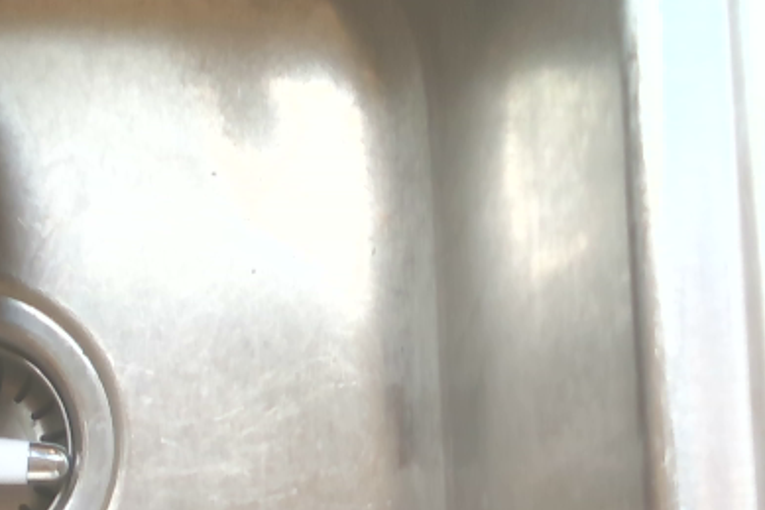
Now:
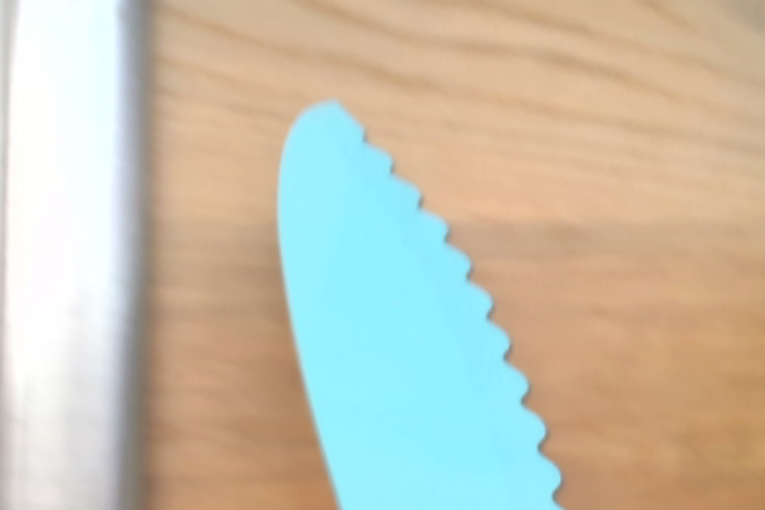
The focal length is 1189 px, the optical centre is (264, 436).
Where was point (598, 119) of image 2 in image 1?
out of view
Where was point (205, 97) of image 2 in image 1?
out of view
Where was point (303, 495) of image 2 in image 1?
out of view
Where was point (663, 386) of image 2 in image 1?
out of view
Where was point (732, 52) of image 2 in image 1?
out of view
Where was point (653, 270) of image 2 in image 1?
out of view
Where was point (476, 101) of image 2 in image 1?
out of view
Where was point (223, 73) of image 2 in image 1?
out of view
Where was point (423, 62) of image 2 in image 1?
out of view
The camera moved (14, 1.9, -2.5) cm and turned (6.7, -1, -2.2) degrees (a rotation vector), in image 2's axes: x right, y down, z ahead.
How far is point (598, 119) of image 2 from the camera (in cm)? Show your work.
Same point in image 1: out of view, so can't triangulate
Estimated depth: about 24.5 cm
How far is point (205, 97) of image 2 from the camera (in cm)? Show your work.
Same point in image 1: out of view, so can't triangulate
Estimated depth: about 24.9 cm
